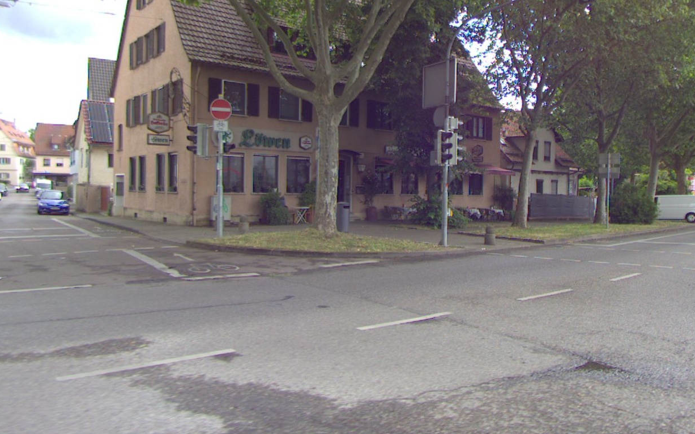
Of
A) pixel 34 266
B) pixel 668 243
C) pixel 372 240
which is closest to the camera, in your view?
pixel 34 266

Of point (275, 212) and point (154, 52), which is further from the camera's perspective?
point (154, 52)

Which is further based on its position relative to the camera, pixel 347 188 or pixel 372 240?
pixel 347 188

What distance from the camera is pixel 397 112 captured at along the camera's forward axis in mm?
24410

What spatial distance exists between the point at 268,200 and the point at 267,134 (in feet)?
9.30

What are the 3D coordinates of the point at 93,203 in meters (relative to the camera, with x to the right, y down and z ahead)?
(-16.44, -0.87, 37.61)

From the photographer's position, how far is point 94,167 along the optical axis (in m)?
37.5

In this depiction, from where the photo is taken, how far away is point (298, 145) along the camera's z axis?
25716 millimetres

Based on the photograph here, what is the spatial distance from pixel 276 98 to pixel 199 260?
1393 centimetres

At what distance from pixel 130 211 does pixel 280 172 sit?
354 inches

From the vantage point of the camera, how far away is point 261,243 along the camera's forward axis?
14.1m

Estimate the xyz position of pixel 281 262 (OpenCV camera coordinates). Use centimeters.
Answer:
(-140, 92, 1217)

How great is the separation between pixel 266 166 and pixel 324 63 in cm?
1507

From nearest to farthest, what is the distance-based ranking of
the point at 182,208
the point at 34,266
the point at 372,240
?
the point at 34,266 → the point at 372,240 → the point at 182,208

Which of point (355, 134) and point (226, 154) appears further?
point (355, 134)

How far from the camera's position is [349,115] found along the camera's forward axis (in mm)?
27335

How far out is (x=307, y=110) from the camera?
84.5 ft

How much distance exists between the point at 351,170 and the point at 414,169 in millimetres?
3160

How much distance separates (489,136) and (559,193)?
7585mm

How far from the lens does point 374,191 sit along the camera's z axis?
28479mm

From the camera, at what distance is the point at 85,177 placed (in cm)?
3771

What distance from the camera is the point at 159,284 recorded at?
9.28 m

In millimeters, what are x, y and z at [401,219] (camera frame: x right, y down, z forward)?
(2378, 116, 24382)
